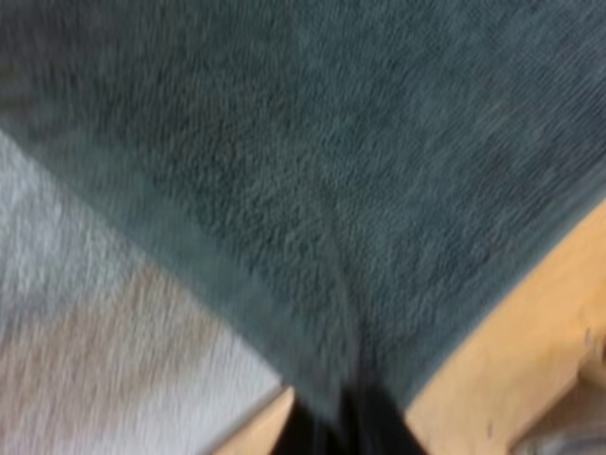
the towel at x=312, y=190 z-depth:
13.8 cm.
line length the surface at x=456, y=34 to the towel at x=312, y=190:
5.5 cm.
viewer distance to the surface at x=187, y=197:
12.6 cm.
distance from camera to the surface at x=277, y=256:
13.6 cm.
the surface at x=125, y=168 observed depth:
12.1 cm.
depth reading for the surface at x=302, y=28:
13.0 cm.
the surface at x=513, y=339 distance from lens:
27.0 cm.
